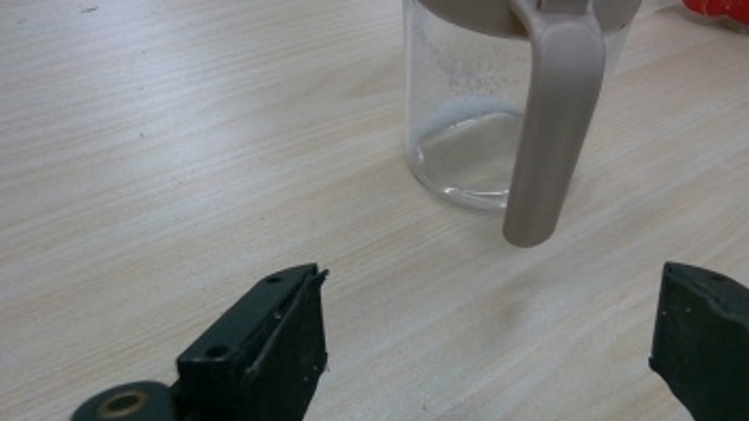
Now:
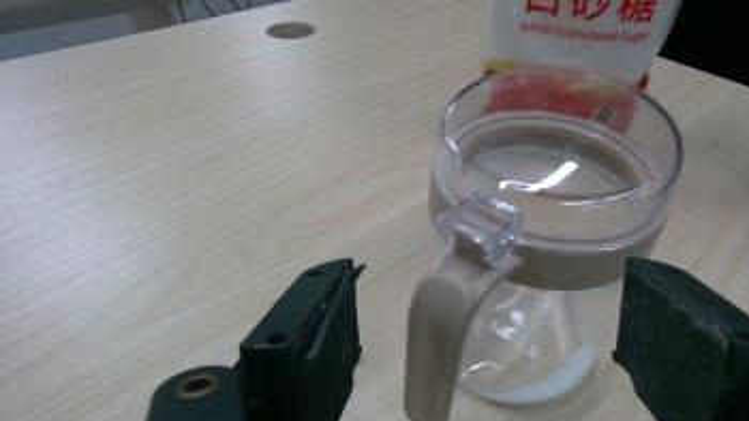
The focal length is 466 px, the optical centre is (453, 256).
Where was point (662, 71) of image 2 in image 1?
out of view
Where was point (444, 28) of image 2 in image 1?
out of view
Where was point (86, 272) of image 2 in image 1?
[307, 80]
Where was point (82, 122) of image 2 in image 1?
out of view
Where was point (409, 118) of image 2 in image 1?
out of view
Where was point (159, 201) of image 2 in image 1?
[357, 37]
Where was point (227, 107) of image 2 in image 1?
out of view
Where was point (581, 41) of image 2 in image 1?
out of view
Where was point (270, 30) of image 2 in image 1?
out of view
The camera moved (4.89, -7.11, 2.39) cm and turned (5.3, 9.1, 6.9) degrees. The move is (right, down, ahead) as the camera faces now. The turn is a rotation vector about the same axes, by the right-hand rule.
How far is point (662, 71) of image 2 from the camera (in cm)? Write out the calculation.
Match in image 1: out of view, so can't triangulate
Depth by eye ≈ 47.0 cm
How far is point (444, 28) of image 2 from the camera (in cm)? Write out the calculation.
Match in image 1: out of view, so can't triangulate
Depth by eye ≈ 51.2 cm
